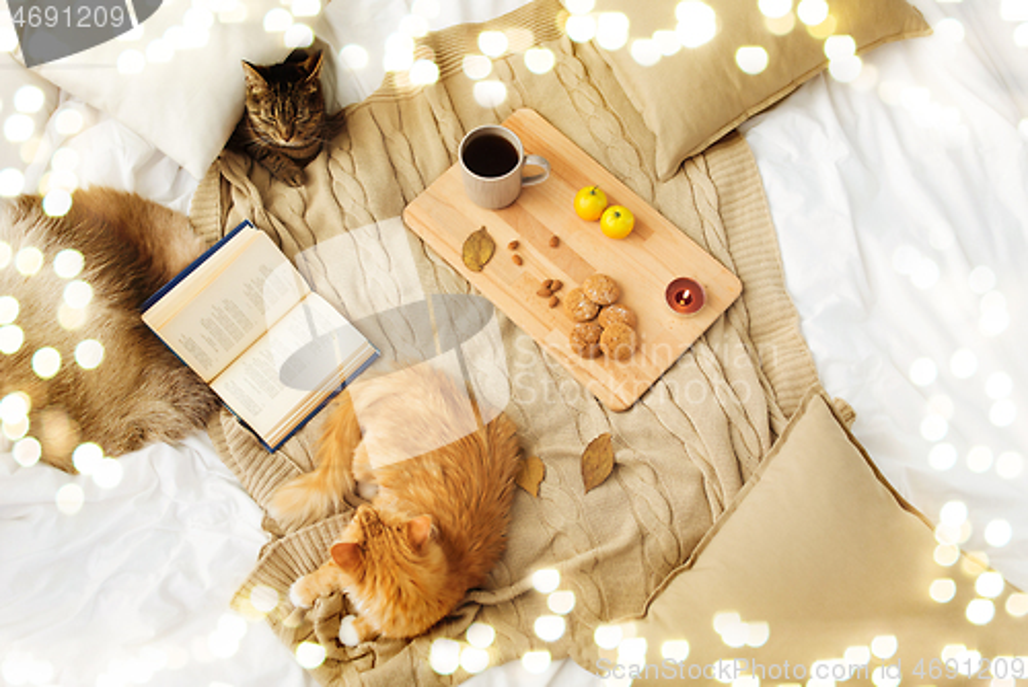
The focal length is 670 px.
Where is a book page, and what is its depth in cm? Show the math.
Location: (292, 367)
Endpoints: (237, 414), (346, 321)
Size in the image = √((346 - 237)² + (414 - 321)²) = 143 px
True size ≈ 19.5 cm
Distance = focal length · true size / size in the image = 670 · 19.5 / 143 = 91.4 cm
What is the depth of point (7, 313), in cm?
82.6
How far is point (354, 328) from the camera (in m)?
0.925
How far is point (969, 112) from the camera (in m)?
0.909
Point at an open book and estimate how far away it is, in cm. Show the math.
Location: (258, 334)
Endpoints: (184, 270), (329, 398)
Size in the image = √((329 - 184)² + (398 - 270)²) = 193 px
True size ≈ 26.4 cm
Distance = focal length · true size / size in the image = 670 · 26.4 / 193 = 91.6 cm
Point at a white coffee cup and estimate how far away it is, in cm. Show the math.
Location: (496, 165)
Endpoints: (471, 130), (517, 198)
Size in the image = √((517 - 471)² + (198 - 130)²) = 82 px
True size ≈ 10.8 cm
Distance = focal length · true size / size in the image = 670 · 10.8 / 82 = 88.2 cm
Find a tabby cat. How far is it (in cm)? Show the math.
Location: (408, 502)
Endpoints: (371, 638), (438, 373)
Size in the image = √((438 - 371)² + (638 - 373)²) = 273 px
True size ≈ 34.6 cm
Distance = focal length · true size / size in the image = 670 · 34.6 / 273 = 84.9 cm
